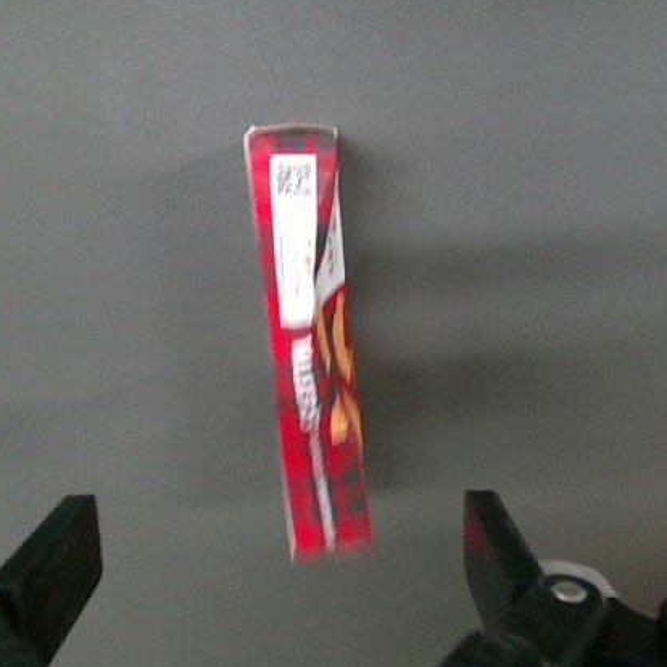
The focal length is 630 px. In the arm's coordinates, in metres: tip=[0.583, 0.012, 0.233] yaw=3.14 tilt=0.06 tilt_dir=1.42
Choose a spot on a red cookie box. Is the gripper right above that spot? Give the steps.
Red cookie box: pixel (316, 345)
Where the gripper would land: (298, 346)
Gap right in the image ≈ 0.008 m
Gap up in the image ≈ 0.000 m
Image right, in the arm's axes = (cos(yaw), sin(yaw)) = (cos(3.14), sin(3.14)) = (-1.000, 0.002)
Image up, in the arm's axes = (-sin(yaw), cos(yaw)) = (-0.002, -1.000)
Move = gap right · image right + gap up · image up = 0.008 · (-1.000, 0.002) + 0.000 · (-0.002, -1.000) = (-0.008, 0.000) m
Target = tip + move = (0.583, 0.012) + (-0.008, 0.000) = (0.575, 0.012) m
Distance to move = √((-0.008)² + 0.000²) = 0.008 m
Lined up (within 0.02 m)? 0.008 < 0.02, so yes
